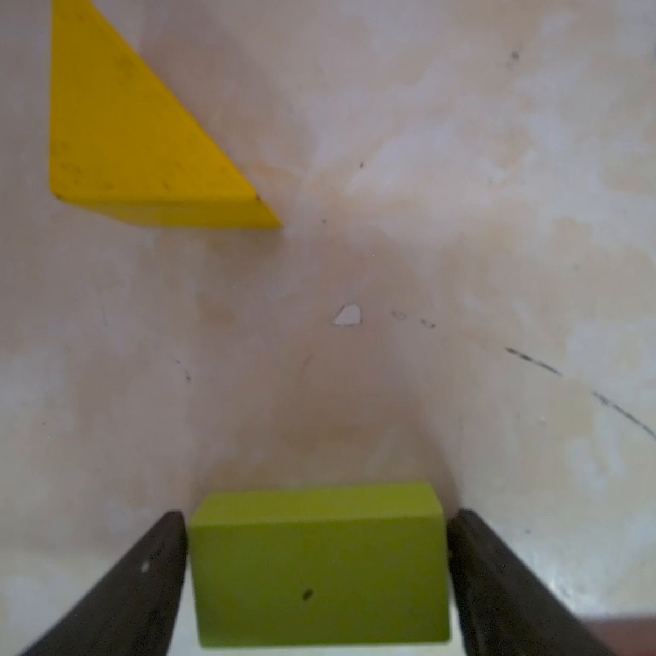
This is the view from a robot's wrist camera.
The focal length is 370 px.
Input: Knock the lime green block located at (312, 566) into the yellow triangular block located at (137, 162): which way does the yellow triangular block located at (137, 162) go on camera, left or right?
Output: left
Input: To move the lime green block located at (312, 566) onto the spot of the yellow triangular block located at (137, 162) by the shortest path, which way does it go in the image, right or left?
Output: left
